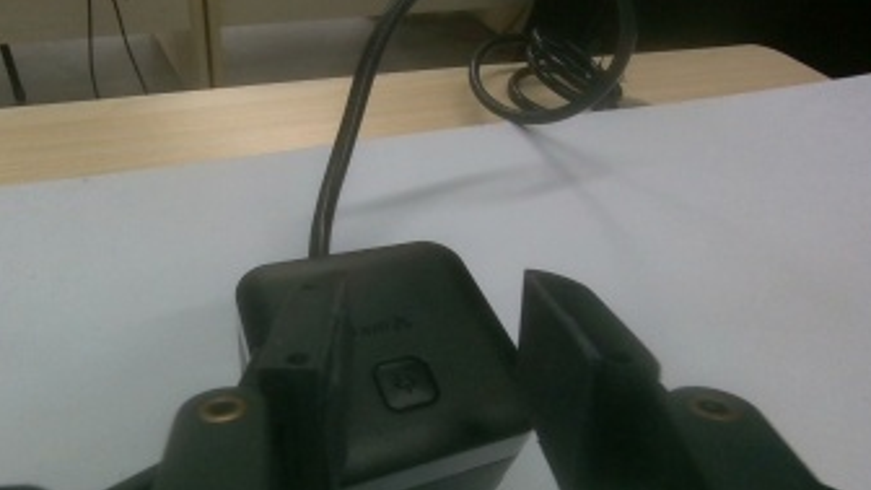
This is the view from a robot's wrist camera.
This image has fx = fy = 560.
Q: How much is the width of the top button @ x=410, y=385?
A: 1.2 centimetres
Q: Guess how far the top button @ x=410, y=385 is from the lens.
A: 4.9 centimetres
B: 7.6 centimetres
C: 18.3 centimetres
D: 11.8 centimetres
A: D: 11.8 centimetres
